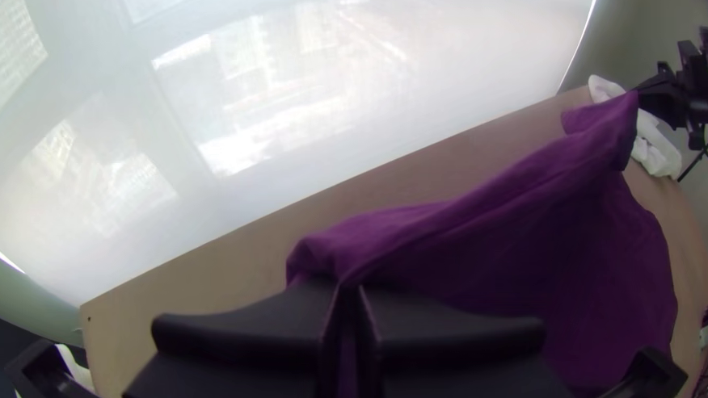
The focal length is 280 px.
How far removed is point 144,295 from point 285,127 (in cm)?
39.4

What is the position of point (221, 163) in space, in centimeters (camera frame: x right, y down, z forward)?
(-26.2, -7.1, 50.4)

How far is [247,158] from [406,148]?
0.43 metres

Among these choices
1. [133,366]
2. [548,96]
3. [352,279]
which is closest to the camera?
[352,279]

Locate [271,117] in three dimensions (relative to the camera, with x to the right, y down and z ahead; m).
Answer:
(-0.153, -0.152, 0.487)

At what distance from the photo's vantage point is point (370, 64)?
498mm

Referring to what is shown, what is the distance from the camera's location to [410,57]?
52.5 centimetres

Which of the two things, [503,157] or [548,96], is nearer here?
[503,157]

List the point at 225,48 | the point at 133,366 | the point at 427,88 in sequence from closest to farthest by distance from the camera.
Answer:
the point at 133,366 → the point at 225,48 → the point at 427,88

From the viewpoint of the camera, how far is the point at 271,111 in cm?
47.7

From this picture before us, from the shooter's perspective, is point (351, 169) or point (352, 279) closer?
point (352, 279)

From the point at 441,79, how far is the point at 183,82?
55.4 cm

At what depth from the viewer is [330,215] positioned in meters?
0.30

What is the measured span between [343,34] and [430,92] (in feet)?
0.97

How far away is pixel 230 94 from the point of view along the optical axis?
0.41 metres

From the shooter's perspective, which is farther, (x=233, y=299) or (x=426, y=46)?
(x=426, y=46)

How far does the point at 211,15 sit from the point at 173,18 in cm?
5.8

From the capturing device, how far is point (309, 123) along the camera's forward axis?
544 mm

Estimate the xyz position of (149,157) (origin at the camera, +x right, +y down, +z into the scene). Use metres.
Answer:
(-0.361, -0.077, 0.395)

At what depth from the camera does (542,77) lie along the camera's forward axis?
0.78m

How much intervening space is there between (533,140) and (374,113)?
0.35 m

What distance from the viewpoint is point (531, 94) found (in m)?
0.82

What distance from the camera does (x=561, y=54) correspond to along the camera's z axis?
0.71 metres
